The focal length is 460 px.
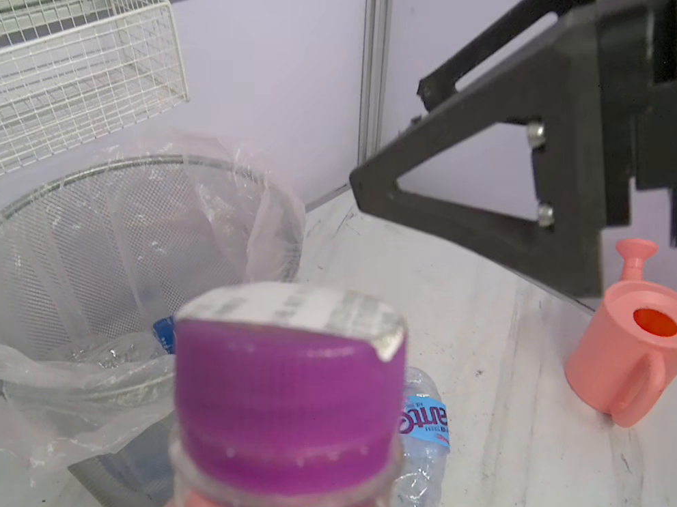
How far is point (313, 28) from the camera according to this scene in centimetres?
73.7

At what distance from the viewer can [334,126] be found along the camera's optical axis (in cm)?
87.0

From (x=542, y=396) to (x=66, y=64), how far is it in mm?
659

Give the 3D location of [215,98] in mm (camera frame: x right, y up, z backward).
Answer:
(-180, 206, -661)

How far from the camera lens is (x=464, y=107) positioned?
0.129 meters

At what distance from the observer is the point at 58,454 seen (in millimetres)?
229

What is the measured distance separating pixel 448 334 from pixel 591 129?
56.1 cm

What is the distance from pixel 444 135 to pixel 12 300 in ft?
1.248

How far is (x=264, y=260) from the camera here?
33.1 cm

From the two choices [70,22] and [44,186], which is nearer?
[44,186]

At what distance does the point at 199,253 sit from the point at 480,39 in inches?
13.22

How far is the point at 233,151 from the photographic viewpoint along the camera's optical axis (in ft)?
1.312

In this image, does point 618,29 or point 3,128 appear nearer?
point 618,29

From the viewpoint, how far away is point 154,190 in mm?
440

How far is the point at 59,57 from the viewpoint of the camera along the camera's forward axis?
19.09 inches

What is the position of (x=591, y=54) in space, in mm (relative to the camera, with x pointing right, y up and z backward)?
(53, 39, -108)
